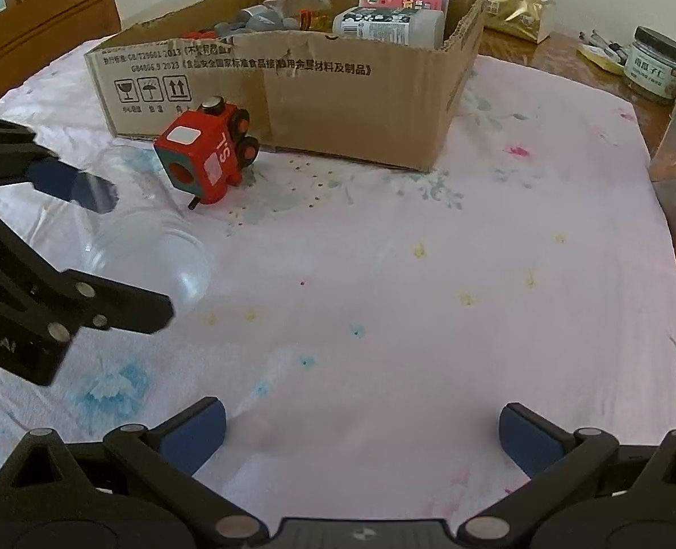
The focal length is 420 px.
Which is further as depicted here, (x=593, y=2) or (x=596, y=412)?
(x=593, y=2)

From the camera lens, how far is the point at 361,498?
0.127 meters

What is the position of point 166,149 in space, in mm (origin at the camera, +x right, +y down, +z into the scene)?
(-84, -62, 190)

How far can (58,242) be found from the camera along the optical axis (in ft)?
0.709

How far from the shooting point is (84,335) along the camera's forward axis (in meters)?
0.173

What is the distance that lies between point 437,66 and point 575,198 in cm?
11.9

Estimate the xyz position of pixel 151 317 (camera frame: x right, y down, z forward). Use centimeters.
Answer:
(-7.1, 1.5, 15.0)

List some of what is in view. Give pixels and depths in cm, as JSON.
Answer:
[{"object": "box", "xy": [350, 87], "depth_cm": 20.4}]

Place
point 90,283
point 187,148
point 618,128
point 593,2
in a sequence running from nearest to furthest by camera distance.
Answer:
1. point 90,283
2. point 187,148
3. point 618,128
4. point 593,2

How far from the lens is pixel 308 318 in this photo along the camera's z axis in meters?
0.176

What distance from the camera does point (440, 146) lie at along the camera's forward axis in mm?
234

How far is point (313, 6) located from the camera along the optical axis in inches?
13.98

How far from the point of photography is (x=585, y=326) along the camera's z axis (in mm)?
167

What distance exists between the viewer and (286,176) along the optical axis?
239mm

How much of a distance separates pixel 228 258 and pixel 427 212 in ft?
0.340

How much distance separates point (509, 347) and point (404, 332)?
1.77 inches

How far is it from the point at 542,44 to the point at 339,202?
0.426 metres

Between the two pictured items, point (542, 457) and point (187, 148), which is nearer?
point (542, 457)
